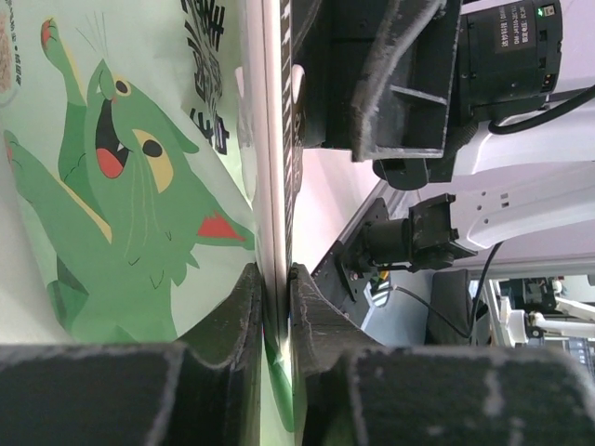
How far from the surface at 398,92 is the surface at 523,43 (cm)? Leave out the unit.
12.7
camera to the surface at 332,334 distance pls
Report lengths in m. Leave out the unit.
0.082
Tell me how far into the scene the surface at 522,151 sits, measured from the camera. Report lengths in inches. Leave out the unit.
12.1
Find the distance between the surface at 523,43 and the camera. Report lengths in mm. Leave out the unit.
224
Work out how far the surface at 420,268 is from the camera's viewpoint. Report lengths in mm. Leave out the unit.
531
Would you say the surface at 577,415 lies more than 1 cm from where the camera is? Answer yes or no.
Yes
